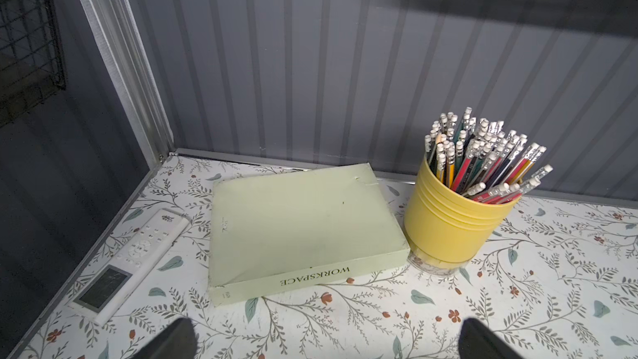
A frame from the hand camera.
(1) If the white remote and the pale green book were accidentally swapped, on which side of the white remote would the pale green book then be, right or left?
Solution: left
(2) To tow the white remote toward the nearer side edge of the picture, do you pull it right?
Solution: no
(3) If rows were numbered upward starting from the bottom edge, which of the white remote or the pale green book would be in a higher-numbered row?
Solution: the pale green book
